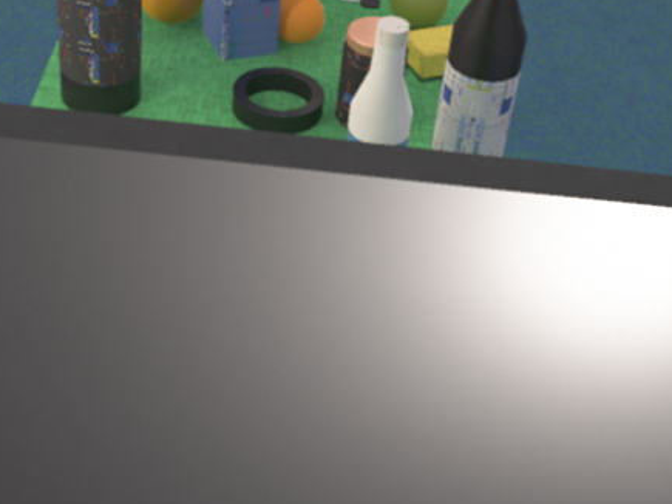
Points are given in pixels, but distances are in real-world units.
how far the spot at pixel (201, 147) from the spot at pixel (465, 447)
~0.17 m
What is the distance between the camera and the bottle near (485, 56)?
~1.28 m
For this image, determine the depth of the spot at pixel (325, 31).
~1.64 m
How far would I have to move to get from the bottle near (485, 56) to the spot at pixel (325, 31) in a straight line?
~0.40 m
